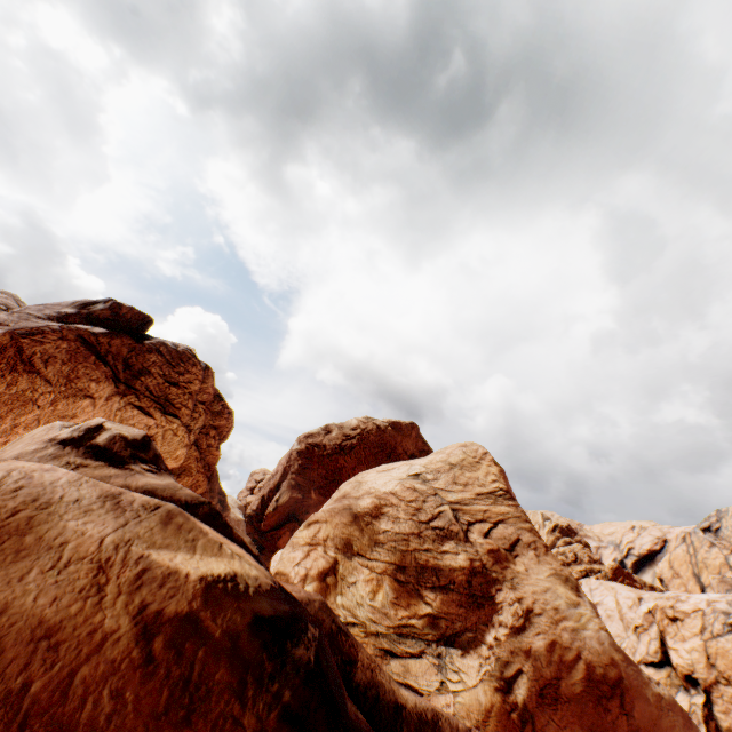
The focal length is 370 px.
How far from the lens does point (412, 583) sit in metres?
25.5

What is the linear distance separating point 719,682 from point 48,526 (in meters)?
52.1

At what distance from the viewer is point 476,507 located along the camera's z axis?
31734 millimetres

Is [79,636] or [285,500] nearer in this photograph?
[79,636]

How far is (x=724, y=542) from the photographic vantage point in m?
67.9

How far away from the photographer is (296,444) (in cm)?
5375

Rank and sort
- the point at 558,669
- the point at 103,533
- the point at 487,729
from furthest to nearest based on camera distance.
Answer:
the point at 558,669 > the point at 487,729 > the point at 103,533

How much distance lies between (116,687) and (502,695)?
26176 mm

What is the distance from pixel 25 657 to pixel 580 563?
81.6 metres

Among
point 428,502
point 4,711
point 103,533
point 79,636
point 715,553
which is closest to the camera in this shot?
point 4,711

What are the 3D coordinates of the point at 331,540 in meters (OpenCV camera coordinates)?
(-2.68, 13.40, 28.12)

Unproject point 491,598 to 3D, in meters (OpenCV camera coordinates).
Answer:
(8.40, 15.62, 24.56)

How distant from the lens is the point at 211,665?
105 inches

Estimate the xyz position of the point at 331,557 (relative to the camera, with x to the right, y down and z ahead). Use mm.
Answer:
(-2579, 14166, 27062)

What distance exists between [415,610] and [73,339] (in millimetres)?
28803

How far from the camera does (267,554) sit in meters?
50.5

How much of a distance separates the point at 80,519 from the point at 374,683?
540 cm

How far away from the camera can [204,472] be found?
32.6 metres

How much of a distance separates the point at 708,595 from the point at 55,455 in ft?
184

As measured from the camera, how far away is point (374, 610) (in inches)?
952

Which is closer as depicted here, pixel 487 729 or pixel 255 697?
pixel 255 697

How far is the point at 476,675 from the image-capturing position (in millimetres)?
21188
